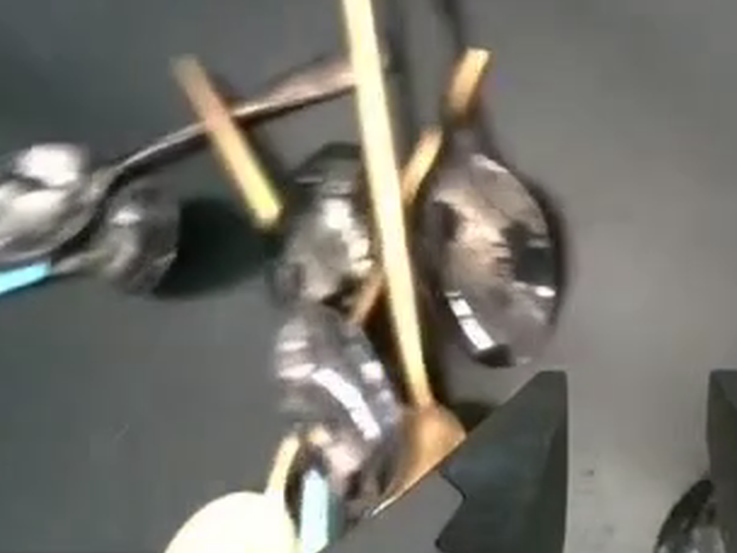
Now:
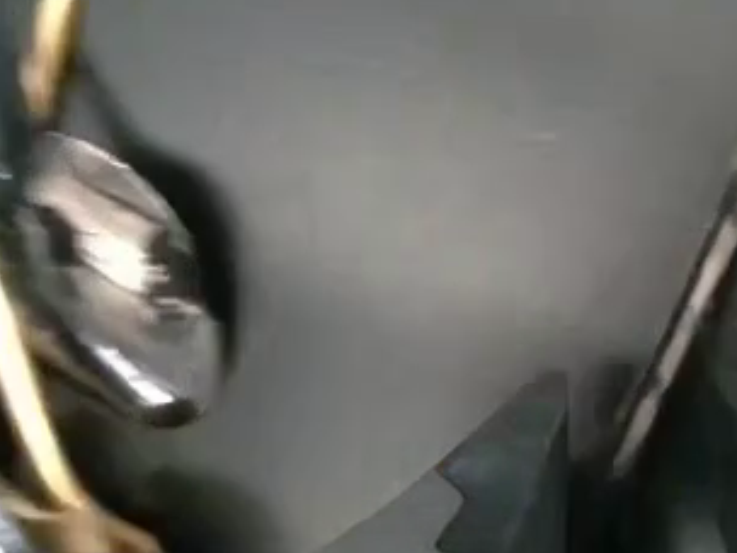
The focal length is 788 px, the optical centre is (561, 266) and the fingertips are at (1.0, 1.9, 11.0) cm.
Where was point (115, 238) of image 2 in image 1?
[485, 227]
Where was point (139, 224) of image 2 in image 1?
[503, 219]
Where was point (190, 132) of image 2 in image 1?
[548, 165]
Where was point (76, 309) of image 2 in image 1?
[448, 272]
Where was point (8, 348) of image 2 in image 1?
[400, 290]
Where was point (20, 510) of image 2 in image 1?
[400, 401]
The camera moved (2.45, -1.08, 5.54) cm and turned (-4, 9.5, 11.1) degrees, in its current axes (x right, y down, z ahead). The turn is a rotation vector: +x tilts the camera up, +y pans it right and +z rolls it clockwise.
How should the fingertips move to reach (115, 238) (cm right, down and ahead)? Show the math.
Match in image 1: (485, 227)
Lens distortion: small
Without the rotation = (485, 227) rotated by (4, -9.5, -11.1) degrees = (338, 199)
Parallax in x = 338 - 115 = 223 px
Pixels from centre = 338 - 561 = -223 px
Depth = (focal length * move right - pixels from centre * move ahead) / parallax = (788 * 2.45 - (-223) * 5.54) / 223 = (1930.6 - (-1235.42)) / 223 = 3166.02 / 223 = 14.2 cm
Right of the camera = (x - centre x) * depth / focal length = (115 - 561) * 14.2 / 788 = -8.0 cm
Down from the camera = (y - centre y) * depth / focal length = (238 - 266) * 14.2 / 788 = -0.5 cm
Offset = (right, down, depth) - fingertips = (-8.0, -0.5, 14.2) - (1.0, 1.9, 11.0) = (-9.0, -2.4, 3.2) cm
Is that point where the fingertips would close? no
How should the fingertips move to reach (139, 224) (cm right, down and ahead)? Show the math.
Match in image 1: (503, 219)
Lens distortion: small
Without the rotation = (503, 219) rotated by (4, -9.5, -11.1) degrees = (355, 187)
Parallax in x = 355 - 139 = 216 px
Pixels from centre = 355 - 561 = -206 px
Depth = (focal length * move right - pixels from centre * move ahead) / parallax = (788 * 2.45 - (-206) * 5.54) / 216 = (1930.6 - (-1141.24)) / 216 = 3071.84 / 216 = 14.2 cm
Right of the camera = (x - centre x) * depth / focal length = (139 - 561) * 14.2 / 788 = -7.6 cm
Down from the camera = (y - centre y) * depth / focal length = (224 - 266) * 14.2 / 788 = -0.8 cm
Offset = (right, down, depth) - fingertips = (-7.6, -0.8, 14.2) - (1.0, 1.9, 11.0) = (-8.6, -2.7, 3.2) cm
Is that point where the fingertips would close? no
